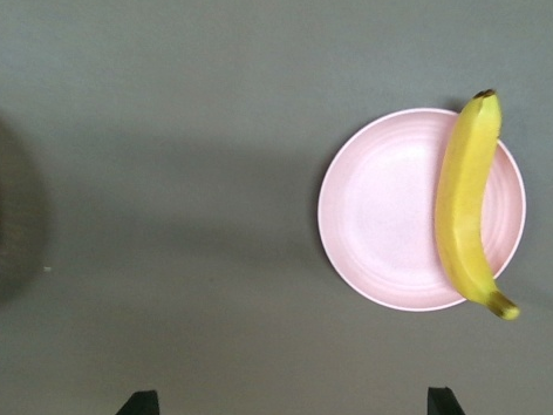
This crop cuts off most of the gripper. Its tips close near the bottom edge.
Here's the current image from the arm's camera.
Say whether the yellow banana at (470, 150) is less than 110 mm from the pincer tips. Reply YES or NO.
NO
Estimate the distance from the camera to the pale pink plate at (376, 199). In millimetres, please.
It's roughly 446 mm from the lens.
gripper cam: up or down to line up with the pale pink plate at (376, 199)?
Shift up.
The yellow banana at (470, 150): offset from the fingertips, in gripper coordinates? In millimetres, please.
Move 130 mm to the right, 101 mm up and 211 mm forward.
